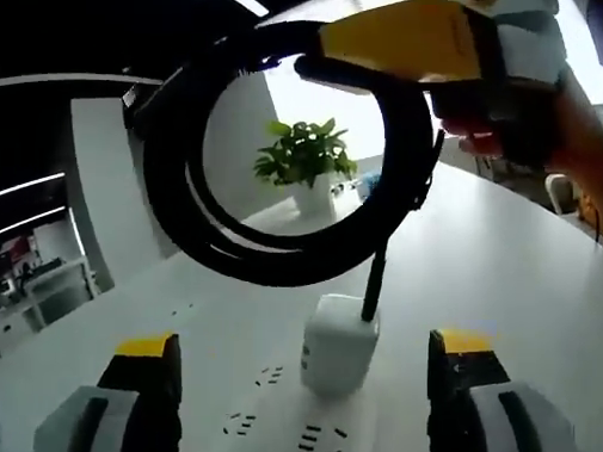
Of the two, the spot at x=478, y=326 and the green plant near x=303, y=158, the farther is the green plant near x=303, y=158.
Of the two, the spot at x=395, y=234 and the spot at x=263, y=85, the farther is the spot at x=263, y=85.
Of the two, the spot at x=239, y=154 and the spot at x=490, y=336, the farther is the spot at x=239, y=154.
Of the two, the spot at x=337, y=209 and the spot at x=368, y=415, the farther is the spot at x=337, y=209.
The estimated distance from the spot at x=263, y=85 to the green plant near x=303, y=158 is 177cm.
